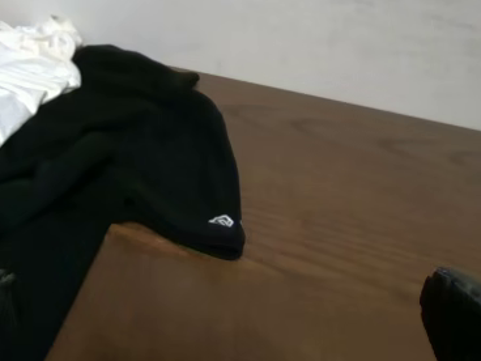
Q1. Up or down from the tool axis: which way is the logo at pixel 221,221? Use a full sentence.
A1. In the end effector's frame, the vertical direction toward the logo at pixel 221,221 is down.

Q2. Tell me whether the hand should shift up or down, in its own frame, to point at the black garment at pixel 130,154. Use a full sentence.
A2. For pointing at the black garment at pixel 130,154, the required vertical shift in the gripper's own frame is down.

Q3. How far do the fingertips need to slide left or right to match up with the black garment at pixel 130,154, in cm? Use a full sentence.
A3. The lateral offset of the black garment at pixel 130,154 from the gripper fingertips is 8.4 centimeters to the left.

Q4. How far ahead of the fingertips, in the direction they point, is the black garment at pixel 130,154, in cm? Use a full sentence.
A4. Ignoring sideways offset, the black garment at pixel 130,154 is ahead of the fingertips along the approach axis by 26.7 centimeters.

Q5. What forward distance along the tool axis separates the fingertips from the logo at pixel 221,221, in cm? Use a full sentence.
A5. For the fingertips to be even with the logo at pixel 221,221, the arm must advance 20.6 centimeters.

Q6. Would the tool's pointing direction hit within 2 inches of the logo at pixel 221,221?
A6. no

